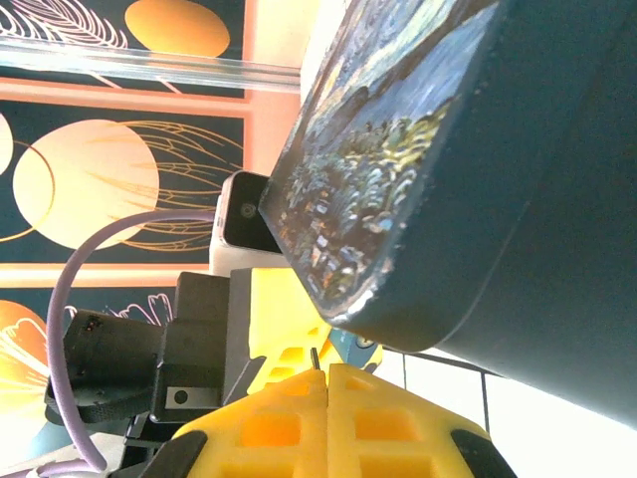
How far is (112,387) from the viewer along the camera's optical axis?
0.739 ft

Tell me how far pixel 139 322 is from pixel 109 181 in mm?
596

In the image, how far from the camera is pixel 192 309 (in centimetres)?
18.9

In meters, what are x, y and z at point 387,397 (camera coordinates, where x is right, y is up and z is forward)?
(0.013, -0.029, 0.074)

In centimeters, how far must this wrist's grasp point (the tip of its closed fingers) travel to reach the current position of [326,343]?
4.6

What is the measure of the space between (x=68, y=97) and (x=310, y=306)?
0.839 metres

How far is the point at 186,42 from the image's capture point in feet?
2.436

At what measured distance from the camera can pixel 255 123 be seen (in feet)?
2.705

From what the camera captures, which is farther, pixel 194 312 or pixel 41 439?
pixel 41 439

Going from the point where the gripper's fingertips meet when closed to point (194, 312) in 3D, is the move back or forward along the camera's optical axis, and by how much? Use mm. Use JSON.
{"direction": "forward", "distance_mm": 95}

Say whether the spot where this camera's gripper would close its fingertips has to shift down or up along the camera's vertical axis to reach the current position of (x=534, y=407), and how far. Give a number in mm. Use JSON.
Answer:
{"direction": "down", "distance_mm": 38}

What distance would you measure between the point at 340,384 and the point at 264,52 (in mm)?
816

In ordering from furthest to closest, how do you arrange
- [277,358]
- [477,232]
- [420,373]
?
[420,373], [277,358], [477,232]

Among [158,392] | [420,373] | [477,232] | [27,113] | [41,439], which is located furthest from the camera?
[27,113]

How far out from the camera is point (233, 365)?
0.488 feet

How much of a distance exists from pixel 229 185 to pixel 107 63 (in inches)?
28.32

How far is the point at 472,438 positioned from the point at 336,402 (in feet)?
0.077

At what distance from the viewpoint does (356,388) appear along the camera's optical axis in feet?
0.262

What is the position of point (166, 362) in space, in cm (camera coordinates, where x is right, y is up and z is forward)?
(-6.9, -5.5, 17.8)

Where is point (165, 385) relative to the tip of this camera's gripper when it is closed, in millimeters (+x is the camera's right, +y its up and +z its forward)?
(-71, -30, 84)

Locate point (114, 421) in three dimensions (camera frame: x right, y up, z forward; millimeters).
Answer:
(-127, -112, 244)

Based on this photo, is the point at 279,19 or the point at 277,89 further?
the point at 277,89

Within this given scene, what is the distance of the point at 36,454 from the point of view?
0.656 metres

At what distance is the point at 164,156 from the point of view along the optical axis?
77.7cm

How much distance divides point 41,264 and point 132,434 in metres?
0.595

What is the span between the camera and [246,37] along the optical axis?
73.2 cm

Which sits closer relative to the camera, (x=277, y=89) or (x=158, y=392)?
(x=158, y=392)
